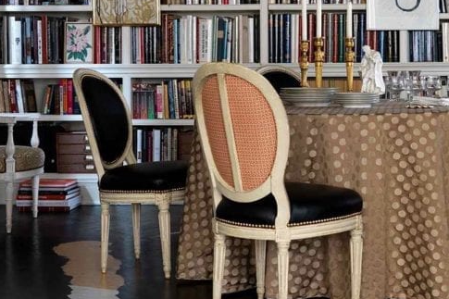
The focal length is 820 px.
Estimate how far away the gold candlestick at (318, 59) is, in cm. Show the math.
Edges: (318, 36), (318, 87)
True span: about 23.4 cm
Apparent span = 87 - 36 = 51 px
Depth = focal length * true span / apparent span = 820 * 23.4 / 51 = 376.2 cm
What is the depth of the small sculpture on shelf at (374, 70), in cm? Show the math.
Edges: (369, 45), (370, 93)
True span: about 22.1 cm
Apparent span = sqrt((370 - 369)^2 + (93 - 45)^2) = 48 px
Depth = focal length * true span / apparent span = 820 * 22.1 / 48 = 377.5 cm
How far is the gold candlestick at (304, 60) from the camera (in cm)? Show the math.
Edges: (305, 40), (303, 87)
True span: about 21.5 cm
Apparent span = sqrt((305 - 303)^2 + (87 - 40)^2) = 47 px
Depth = focal length * true span / apparent span = 820 * 21.5 / 47 = 375.1 cm
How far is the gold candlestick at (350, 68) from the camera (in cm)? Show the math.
Edges: (350, 37), (350, 92)
True span: about 24.3 cm
Apparent span = 92 - 37 = 55 px
Depth = focal length * true span / apparent span = 820 * 24.3 / 55 = 362.3 cm
